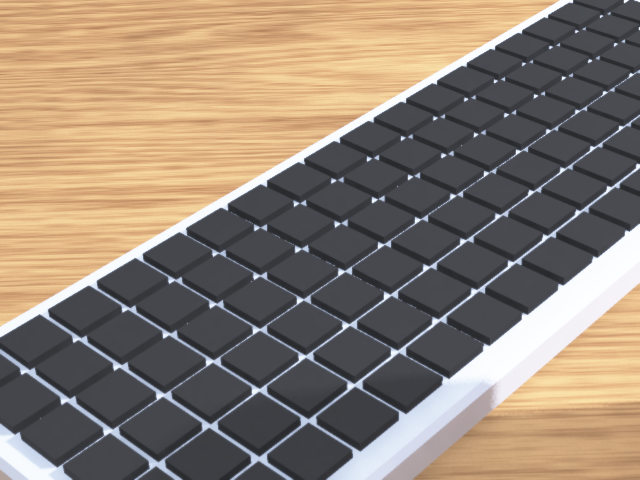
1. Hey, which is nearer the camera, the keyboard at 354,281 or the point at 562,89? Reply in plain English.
The keyboard at 354,281 is closer to the camera.
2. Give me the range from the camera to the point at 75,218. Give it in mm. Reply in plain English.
Approximately 457 mm.
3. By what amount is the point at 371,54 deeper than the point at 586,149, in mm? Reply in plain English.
Depth difference is 102 mm.
